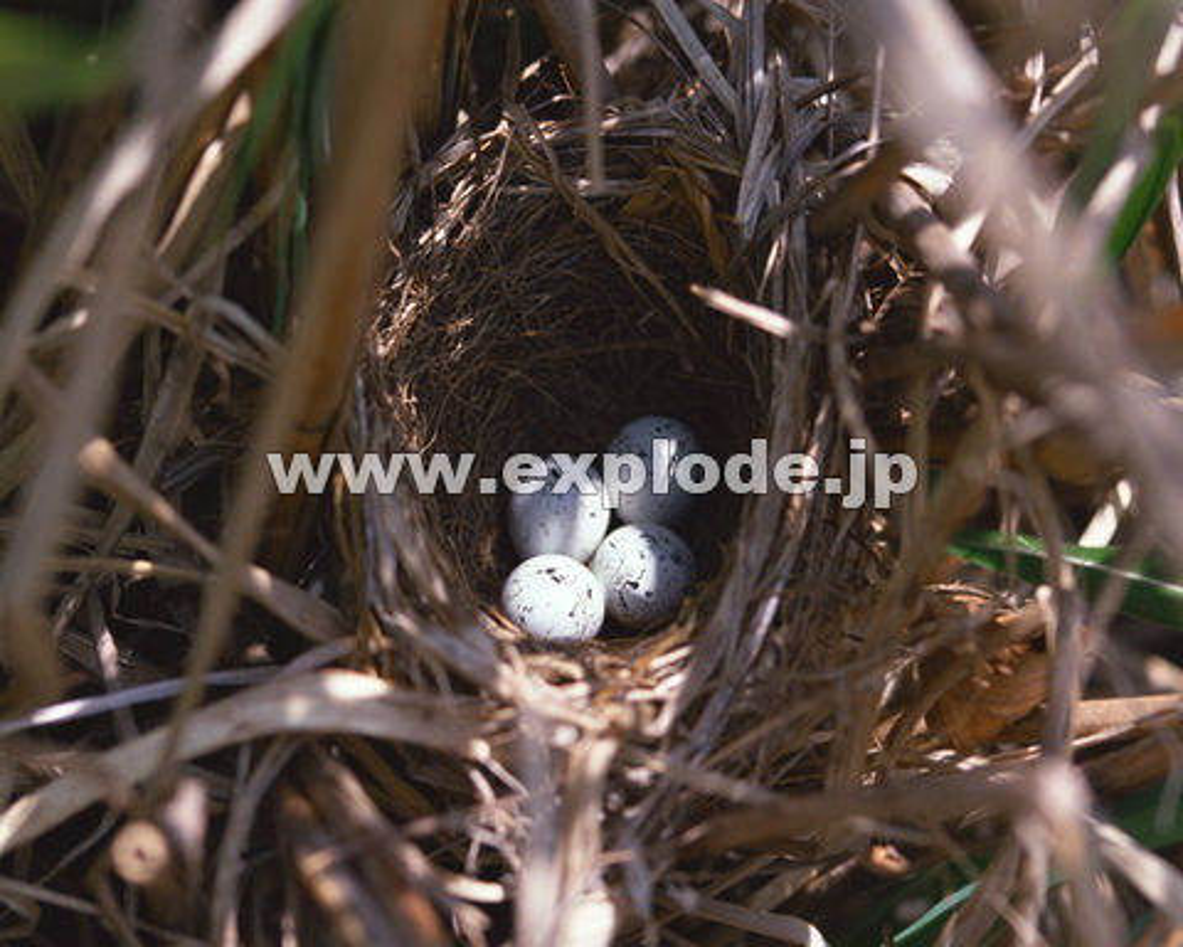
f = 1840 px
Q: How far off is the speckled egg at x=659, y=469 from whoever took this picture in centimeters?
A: The depth is 30.0 cm.
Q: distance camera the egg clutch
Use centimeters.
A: Roughly 29.6 cm.
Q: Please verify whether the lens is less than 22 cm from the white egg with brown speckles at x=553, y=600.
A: no
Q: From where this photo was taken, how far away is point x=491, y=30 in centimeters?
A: That's 27.4 cm.
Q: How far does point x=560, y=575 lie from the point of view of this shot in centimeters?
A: Roughly 28.0 cm from the viewpoint.
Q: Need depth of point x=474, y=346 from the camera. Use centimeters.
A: Roughly 28.7 cm from the viewpoint.
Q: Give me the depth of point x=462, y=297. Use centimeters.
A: The camera is 27.9 cm from point x=462, y=297.
